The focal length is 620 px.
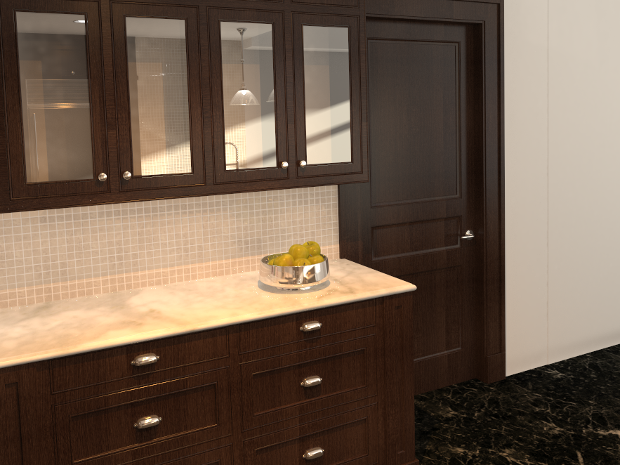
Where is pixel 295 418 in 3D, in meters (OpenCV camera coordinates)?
(-0.06, 0.75, 2.62)

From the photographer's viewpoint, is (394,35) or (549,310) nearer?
(394,35)

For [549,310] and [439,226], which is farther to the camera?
[549,310]

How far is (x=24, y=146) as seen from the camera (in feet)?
7.44

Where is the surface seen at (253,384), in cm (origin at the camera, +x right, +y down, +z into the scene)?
(-22, 59, 252)

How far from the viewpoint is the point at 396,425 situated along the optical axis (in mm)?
2856

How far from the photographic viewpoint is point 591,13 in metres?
3.93

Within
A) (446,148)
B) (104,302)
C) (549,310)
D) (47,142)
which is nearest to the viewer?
(47,142)

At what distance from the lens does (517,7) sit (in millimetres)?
3638

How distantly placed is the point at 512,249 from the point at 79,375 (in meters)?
2.69

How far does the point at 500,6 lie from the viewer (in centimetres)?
355

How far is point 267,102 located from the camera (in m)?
2.68

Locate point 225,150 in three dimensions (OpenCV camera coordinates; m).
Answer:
(-0.36, -0.35, 2.62)

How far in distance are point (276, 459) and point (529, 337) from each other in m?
2.13

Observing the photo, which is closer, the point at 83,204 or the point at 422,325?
the point at 83,204

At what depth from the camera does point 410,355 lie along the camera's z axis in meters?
2.84

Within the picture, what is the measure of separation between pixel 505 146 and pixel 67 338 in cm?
270

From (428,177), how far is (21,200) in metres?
2.22

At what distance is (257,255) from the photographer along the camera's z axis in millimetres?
3092

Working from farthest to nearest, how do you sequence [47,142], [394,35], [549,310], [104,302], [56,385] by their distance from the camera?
[549,310], [394,35], [104,302], [47,142], [56,385]

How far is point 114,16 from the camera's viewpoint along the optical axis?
2.33 meters

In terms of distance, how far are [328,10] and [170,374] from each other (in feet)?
5.52

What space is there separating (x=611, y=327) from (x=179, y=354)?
333cm
